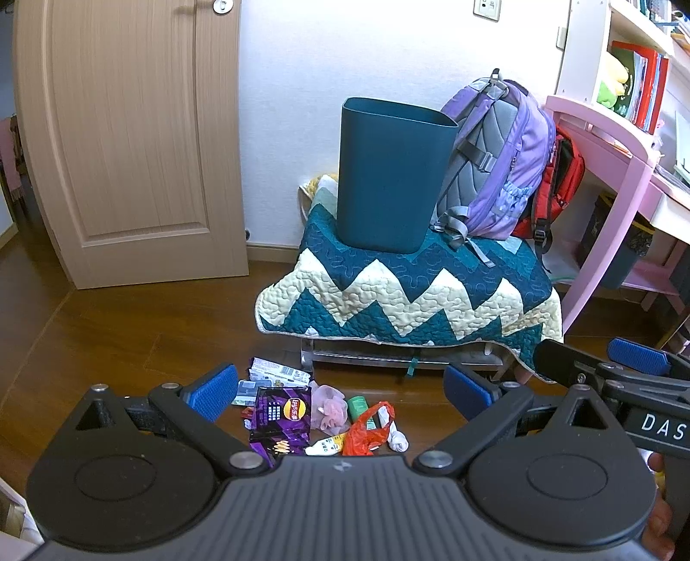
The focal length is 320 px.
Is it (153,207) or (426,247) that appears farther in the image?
(153,207)

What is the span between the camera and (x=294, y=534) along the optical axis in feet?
0.131

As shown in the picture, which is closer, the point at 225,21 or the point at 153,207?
the point at 225,21

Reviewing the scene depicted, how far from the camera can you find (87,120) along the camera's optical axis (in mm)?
633

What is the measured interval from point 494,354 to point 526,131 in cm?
60.2

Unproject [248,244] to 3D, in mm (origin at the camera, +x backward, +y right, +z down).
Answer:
(-1208, -359, -168)

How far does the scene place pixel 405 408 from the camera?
0.836 meters

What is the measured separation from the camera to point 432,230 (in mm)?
785

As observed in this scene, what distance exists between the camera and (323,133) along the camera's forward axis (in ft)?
3.029

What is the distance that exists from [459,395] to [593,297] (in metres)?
1.670

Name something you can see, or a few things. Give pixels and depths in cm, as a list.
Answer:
- quilt-covered bench (410, 289): 63.4 cm

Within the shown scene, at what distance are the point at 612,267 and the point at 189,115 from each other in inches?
56.86

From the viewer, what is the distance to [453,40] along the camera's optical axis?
0.689 meters

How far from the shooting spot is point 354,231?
667 millimetres

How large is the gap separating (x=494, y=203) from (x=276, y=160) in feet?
2.241

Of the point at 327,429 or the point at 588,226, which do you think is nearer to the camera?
the point at 327,429

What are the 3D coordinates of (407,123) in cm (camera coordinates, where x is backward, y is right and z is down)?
(-49.0, 11.1, -27.8)

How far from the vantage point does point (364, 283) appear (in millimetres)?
630
